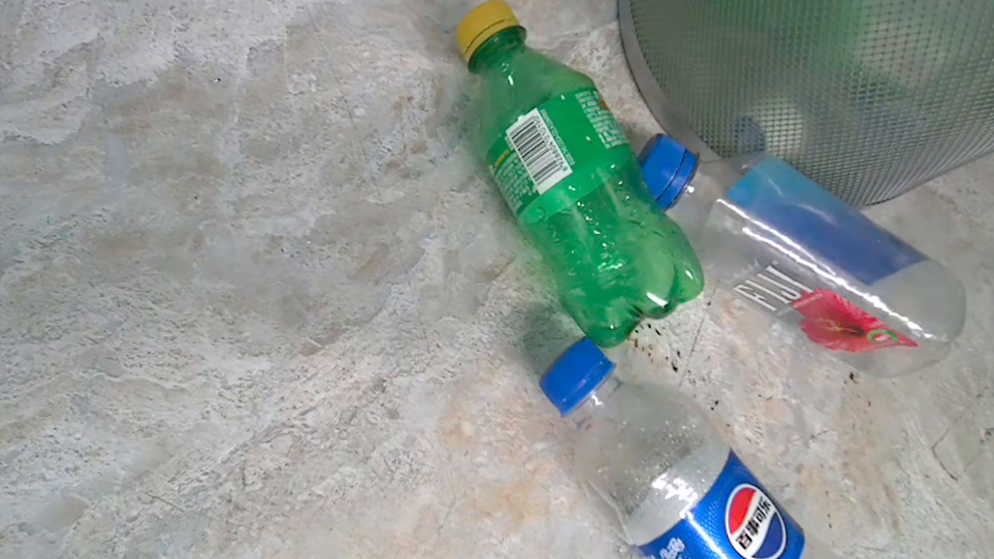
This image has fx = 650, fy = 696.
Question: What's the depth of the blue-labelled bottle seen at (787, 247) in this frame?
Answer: 29.4 cm, roughly.

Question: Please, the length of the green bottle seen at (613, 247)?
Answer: 15.7 cm, roughly.

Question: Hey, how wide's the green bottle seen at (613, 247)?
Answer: Roughly 5.7 cm.

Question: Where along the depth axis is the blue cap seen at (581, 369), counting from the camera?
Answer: Approximately 27.4 cm.

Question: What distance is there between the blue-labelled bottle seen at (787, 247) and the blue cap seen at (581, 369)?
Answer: My estimate is 10.9 cm.

